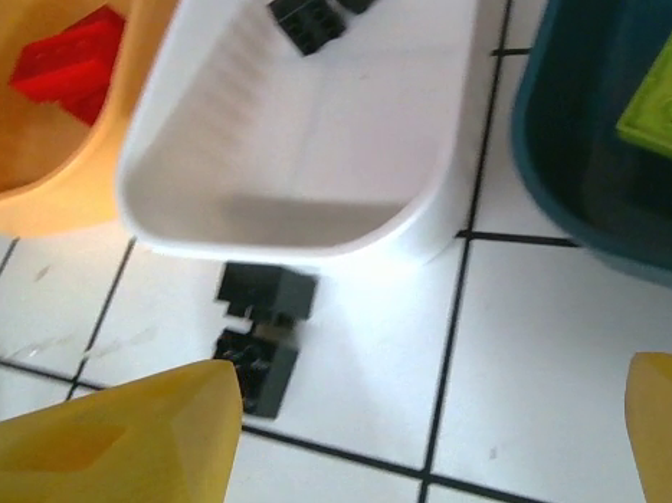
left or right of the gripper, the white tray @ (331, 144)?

left

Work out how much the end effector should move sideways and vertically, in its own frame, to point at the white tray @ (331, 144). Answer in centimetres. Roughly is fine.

5 left and 5 down

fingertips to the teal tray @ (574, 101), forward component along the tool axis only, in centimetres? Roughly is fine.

16

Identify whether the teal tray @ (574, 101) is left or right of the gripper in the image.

right

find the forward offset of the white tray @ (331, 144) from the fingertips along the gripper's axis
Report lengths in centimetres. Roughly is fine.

21

